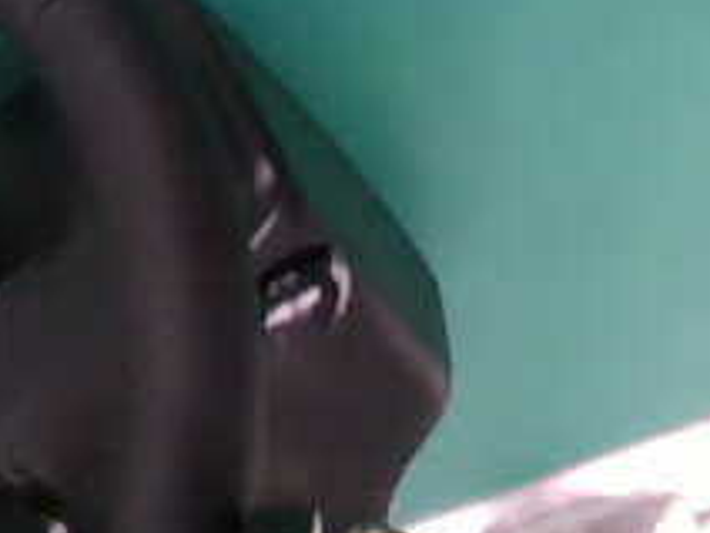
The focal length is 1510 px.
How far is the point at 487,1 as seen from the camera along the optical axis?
0.494 metres

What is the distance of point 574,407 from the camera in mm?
557

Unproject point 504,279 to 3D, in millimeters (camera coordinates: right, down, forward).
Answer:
(51, 4, 534)

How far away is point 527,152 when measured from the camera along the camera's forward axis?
0.517 meters

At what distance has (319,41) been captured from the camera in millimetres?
492

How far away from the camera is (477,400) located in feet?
1.808

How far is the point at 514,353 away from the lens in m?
0.546

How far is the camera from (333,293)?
16.20 inches

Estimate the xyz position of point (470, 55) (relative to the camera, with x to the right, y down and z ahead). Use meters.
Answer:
(0.038, -0.069, 0.501)

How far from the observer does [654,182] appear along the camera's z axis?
0.526m

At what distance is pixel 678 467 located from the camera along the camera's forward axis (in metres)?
0.571
